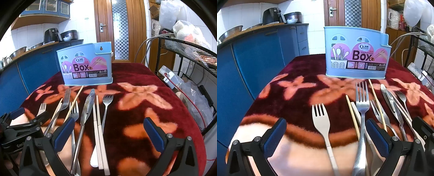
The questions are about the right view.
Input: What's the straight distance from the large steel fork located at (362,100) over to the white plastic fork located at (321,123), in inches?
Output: The distance is about 3.5 in.
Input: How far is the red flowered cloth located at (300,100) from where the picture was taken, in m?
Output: About 0.183 m from the camera.
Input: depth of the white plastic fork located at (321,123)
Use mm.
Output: It's 140 mm away.
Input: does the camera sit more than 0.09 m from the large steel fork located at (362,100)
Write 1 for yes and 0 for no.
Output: 1
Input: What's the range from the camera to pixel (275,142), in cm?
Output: 7.1 cm.
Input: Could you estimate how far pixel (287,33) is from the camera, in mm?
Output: 796 mm from the camera.
